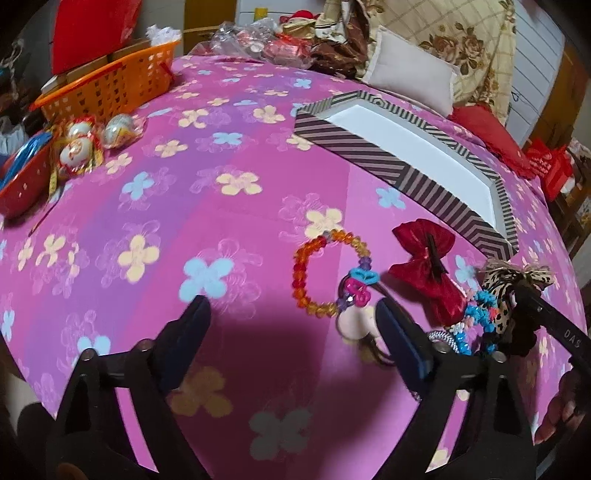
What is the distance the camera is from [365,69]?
680mm

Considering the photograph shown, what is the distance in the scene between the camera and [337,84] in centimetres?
49.2

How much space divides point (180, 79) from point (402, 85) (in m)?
0.77

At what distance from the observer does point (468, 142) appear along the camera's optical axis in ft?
1.52

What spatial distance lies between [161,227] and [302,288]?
0.12 m

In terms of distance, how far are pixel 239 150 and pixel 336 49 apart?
2.543 feet

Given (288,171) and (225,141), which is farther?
(225,141)

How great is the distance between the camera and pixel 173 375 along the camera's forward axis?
65 mm

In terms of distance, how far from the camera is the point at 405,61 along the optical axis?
2.055 ft

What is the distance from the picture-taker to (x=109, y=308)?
0.398 ft

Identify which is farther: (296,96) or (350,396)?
(296,96)

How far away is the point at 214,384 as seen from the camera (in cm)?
11.0

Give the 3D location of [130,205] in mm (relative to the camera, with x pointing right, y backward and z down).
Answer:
(-156, -177, -35)

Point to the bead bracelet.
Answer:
(325, 273)

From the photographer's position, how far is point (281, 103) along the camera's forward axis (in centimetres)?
34.6

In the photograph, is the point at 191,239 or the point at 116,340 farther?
the point at 191,239

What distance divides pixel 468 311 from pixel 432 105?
87.9cm

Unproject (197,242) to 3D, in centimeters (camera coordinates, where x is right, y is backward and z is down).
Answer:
(-7.3, -16.6, 0.0)
